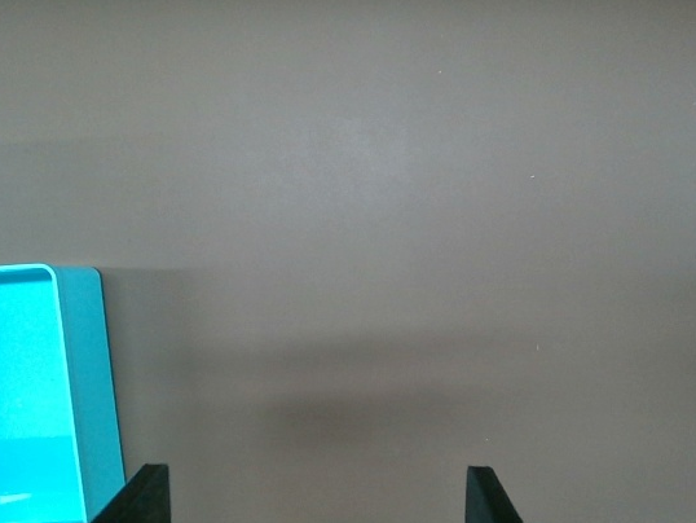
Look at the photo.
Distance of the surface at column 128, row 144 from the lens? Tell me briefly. The range from the camera to the surface at column 128, row 144 is 54.0 centimeters.
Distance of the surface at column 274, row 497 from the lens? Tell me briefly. The range from the camera to the surface at column 274, row 497 is 57.0 centimeters.
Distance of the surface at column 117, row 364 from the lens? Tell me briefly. The range from the camera to the surface at column 117, row 364 is 55.9 centimeters.
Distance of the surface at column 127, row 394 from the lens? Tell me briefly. The range from the camera to the surface at column 127, row 394 is 56.0 centimeters.
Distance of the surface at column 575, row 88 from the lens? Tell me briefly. The range from the camera to the surface at column 575, row 88 is 53.8 centimeters.
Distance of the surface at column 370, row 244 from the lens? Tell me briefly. The range from the camera to the surface at column 370, row 244 is 54.7 centimeters.
